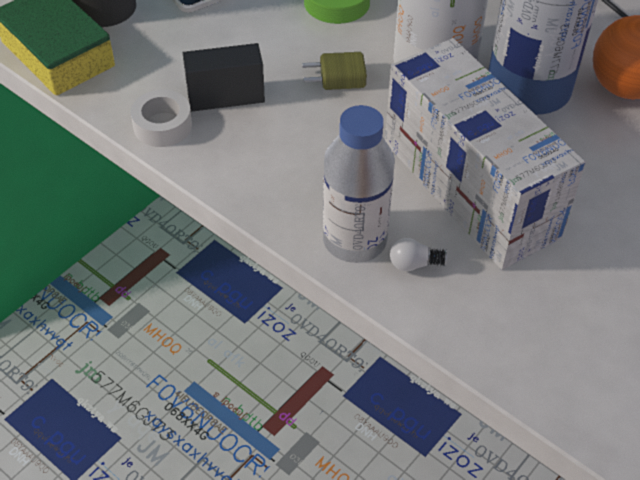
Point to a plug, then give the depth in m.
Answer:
(340, 70), 0.876 m

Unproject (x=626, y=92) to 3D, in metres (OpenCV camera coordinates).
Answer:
(0.261, -0.125, 0.857)

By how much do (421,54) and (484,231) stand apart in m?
0.15

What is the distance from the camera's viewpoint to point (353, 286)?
0.76 metres

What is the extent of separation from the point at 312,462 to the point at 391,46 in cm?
88.9

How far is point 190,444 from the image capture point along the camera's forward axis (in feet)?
5.41

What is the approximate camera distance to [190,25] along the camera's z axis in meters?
0.94

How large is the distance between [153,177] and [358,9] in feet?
0.85

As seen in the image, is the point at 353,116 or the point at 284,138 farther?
the point at 284,138

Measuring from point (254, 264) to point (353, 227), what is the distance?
1152 mm

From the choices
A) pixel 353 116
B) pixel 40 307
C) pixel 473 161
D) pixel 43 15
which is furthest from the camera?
pixel 40 307

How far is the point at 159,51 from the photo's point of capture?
919 millimetres

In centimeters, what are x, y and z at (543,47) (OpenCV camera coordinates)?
(18.0, -15.5, 81.4)

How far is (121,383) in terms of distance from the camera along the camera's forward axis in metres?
1.72

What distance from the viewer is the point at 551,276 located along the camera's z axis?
764mm

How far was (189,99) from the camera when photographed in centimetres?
85.8

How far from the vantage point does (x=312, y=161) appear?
836 mm

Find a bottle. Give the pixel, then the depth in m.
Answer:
(358, 187), 0.703 m

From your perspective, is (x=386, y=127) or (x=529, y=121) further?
(x=386, y=127)
